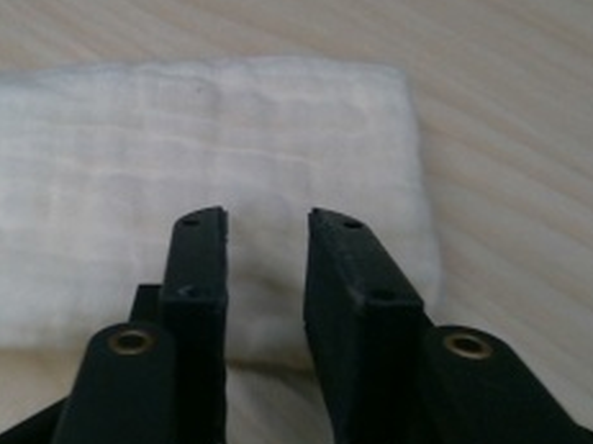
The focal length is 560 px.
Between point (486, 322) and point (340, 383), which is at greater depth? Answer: point (486, 322)
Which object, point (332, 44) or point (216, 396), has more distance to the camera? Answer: point (332, 44)
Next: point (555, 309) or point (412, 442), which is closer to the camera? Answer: point (412, 442)
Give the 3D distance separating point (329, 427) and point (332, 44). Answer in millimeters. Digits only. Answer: 108
